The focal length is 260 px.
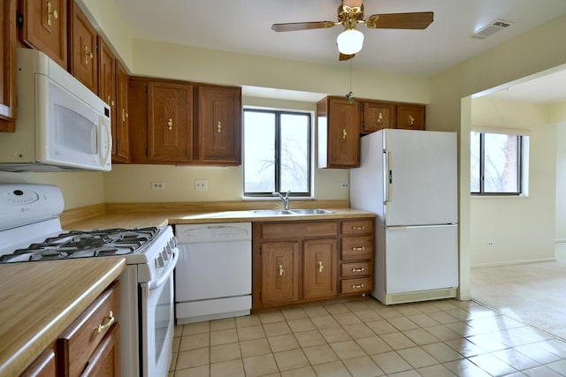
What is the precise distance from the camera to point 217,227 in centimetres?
232

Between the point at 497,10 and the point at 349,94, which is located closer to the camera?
the point at 497,10

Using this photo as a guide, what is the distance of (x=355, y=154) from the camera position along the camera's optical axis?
298 cm

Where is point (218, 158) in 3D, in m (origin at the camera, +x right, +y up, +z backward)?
(-0.63, 0.29, -2.58)

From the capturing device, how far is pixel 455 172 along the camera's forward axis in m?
2.73

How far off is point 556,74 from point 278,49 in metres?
3.19

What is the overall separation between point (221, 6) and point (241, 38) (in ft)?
1.39

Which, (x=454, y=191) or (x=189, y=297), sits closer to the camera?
(x=189, y=297)

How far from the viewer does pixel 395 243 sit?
8.52 feet

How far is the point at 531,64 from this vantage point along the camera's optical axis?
2154 mm

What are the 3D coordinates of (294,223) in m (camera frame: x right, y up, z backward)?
(0.11, -0.34, -2.51)

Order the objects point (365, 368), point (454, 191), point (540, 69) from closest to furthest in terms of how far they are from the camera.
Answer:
point (365, 368) < point (540, 69) < point (454, 191)

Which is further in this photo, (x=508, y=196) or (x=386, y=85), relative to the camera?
(x=508, y=196)

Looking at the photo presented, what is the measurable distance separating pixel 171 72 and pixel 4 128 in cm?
169

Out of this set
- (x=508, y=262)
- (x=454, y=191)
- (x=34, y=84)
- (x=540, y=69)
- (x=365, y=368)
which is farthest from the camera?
(x=508, y=262)

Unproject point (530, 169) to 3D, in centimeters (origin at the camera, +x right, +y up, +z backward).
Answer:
(381, 30, -406)

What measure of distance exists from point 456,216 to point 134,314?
116 inches

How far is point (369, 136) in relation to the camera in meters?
2.85

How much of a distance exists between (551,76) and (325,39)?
2.81 m

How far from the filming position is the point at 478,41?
237 cm

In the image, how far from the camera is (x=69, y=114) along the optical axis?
1154mm

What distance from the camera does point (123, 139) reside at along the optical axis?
7.22ft

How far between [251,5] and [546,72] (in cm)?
237
